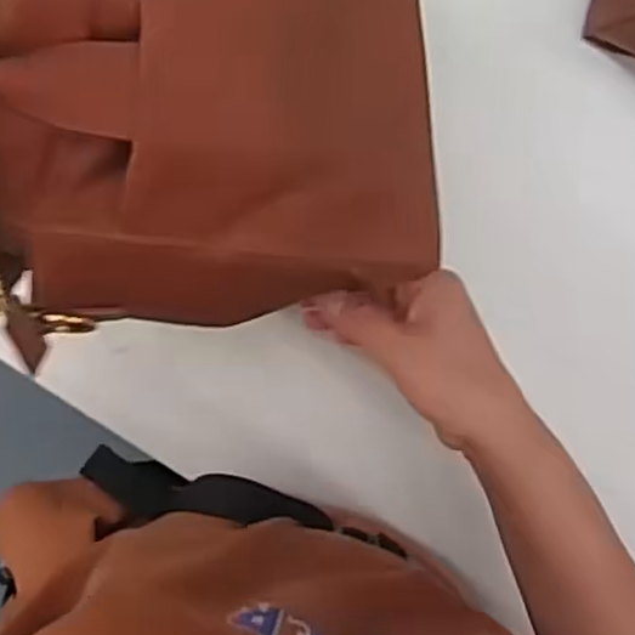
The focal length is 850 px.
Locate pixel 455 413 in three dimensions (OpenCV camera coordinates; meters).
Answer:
(0.068, 0.045, 0.423)

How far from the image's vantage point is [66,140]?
306 mm

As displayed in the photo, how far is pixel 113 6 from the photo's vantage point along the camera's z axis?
287 millimetres

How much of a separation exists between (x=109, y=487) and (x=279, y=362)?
14.3 cm

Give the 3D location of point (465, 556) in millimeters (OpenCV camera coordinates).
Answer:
(93, 147, 552)

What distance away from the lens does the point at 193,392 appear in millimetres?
554

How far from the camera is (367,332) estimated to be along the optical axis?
444 mm

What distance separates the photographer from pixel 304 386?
1.829 ft

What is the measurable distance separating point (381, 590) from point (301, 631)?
8.5 centimetres

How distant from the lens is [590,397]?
0.629m

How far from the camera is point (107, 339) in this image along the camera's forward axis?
0.540 meters

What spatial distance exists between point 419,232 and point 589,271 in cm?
29.5

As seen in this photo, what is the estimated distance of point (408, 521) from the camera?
0.558 m

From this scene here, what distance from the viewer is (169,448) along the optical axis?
55.4cm

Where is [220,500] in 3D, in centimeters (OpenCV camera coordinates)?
(-6.2, 11.4, 55.4)
